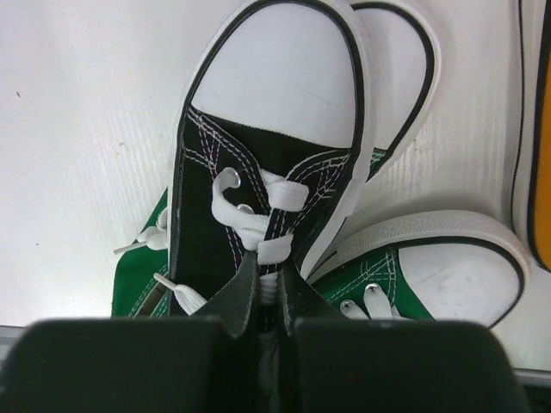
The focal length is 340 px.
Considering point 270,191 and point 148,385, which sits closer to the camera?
point 148,385

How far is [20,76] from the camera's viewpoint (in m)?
0.232

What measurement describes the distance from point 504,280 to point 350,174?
0.109 metres

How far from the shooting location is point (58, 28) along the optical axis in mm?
215

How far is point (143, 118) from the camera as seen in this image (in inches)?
8.83

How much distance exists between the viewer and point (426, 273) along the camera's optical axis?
17.8 centimetres

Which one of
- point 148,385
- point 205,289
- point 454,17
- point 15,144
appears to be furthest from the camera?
point 15,144

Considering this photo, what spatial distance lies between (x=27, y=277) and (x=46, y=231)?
0.060 metres

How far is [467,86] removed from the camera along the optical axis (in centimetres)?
17.9

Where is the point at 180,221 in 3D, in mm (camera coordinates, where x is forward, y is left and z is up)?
(138, 38, -6)

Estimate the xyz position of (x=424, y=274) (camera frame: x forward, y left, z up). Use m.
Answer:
(0.178, -0.080, -0.035)

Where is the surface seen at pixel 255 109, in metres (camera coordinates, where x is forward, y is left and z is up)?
(0.121, 0.007, 0.035)

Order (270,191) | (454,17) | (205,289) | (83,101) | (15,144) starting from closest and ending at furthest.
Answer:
(270,191)
(205,289)
(454,17)
(83,101)
(15,144)

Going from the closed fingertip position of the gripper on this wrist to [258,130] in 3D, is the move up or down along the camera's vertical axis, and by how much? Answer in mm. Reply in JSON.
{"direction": "up", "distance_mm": 48}

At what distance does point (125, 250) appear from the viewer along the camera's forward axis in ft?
0.738

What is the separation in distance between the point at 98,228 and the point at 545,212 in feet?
0.945

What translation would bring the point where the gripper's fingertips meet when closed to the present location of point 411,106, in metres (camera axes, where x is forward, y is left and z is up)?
(0.006, -0.065, 0.068)

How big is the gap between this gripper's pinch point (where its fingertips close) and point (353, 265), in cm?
6.9

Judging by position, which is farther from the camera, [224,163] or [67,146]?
[67,146]

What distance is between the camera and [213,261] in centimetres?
13.7

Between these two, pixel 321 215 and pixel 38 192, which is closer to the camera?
pixel 321 215

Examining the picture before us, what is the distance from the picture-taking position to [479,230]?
17.4 cm

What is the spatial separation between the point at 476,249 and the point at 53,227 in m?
0.301

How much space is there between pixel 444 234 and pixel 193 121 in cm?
13.9

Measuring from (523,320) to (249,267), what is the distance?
20.6 centimetres

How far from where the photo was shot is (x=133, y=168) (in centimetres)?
23.8

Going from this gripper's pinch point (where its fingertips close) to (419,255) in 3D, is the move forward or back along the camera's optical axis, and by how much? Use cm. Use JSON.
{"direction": "forward", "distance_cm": 3.1}
